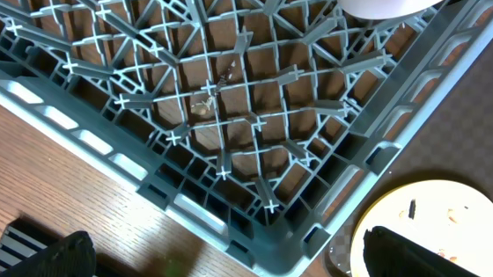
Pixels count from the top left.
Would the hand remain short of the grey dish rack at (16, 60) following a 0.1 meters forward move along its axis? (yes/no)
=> Yes.
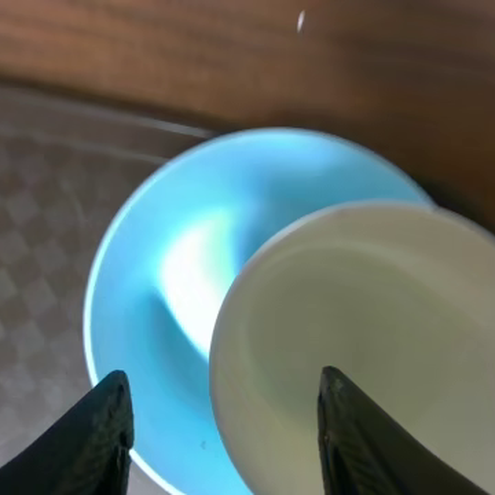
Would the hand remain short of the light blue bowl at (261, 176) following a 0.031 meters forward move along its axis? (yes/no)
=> Yes.
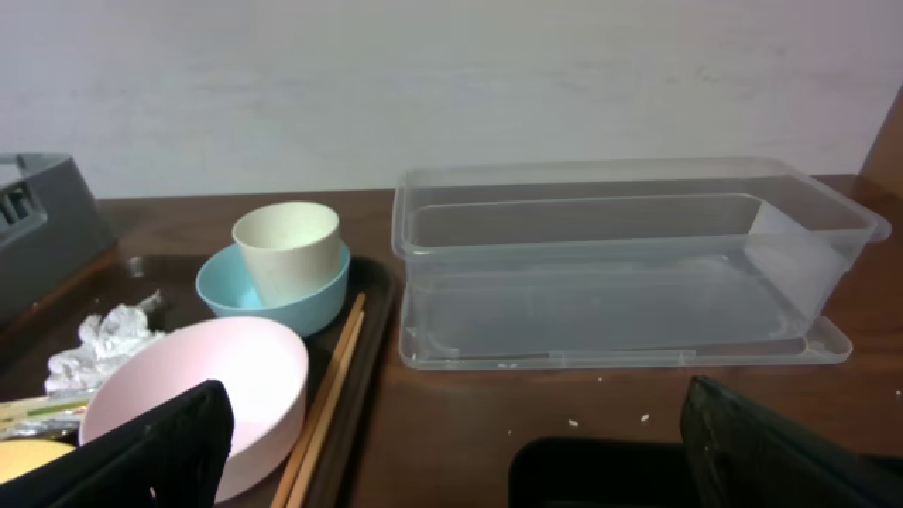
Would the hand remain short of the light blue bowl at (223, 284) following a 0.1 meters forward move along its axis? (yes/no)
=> Yes.
